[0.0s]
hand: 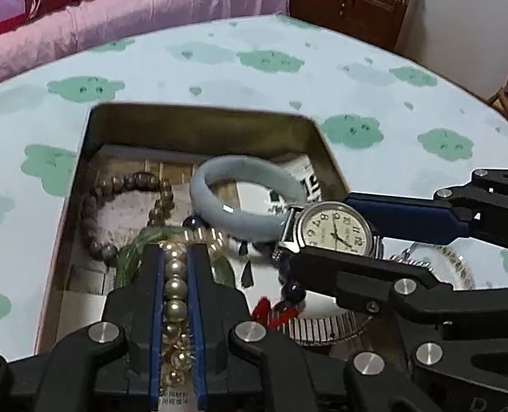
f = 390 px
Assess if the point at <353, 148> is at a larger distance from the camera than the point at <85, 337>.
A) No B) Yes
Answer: B
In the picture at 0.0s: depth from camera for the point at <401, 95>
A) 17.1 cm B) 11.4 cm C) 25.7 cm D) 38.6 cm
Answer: D
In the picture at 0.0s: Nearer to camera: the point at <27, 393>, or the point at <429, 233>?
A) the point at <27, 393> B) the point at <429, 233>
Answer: A
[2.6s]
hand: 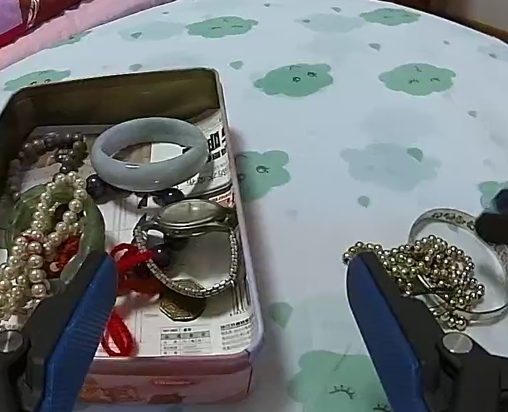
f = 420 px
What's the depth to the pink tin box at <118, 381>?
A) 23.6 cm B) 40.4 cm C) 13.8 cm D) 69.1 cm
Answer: C
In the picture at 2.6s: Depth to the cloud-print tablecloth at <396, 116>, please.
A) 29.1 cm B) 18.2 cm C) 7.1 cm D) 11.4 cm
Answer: A
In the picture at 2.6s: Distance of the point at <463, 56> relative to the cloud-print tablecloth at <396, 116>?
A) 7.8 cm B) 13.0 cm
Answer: B
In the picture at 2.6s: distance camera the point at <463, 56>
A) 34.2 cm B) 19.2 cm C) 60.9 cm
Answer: A
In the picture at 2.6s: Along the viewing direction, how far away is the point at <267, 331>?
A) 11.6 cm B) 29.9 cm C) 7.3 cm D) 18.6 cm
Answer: D
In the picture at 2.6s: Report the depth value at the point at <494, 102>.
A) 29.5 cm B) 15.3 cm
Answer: A
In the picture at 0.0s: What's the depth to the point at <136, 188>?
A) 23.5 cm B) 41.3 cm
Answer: A
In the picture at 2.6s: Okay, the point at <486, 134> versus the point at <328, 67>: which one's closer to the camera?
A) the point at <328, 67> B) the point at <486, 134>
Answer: B
